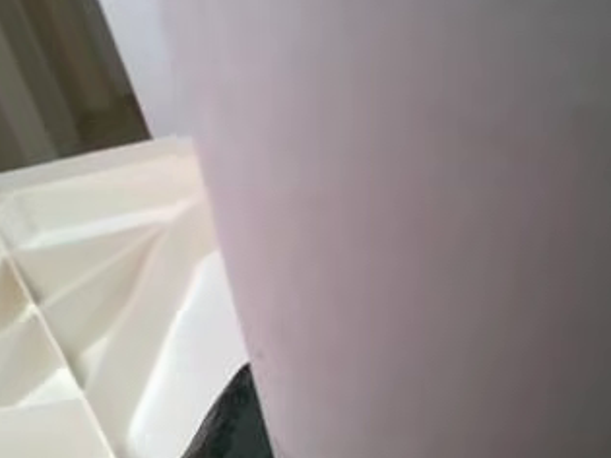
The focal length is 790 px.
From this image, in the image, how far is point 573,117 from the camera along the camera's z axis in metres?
0.042

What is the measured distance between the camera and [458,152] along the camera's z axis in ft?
0.144

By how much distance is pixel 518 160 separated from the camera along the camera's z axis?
0.142 feet

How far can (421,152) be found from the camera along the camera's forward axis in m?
0.045

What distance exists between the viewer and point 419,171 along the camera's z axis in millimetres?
45

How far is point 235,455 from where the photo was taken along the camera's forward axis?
0.066m

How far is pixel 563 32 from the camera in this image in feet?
0.131

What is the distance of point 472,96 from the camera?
4.2cm
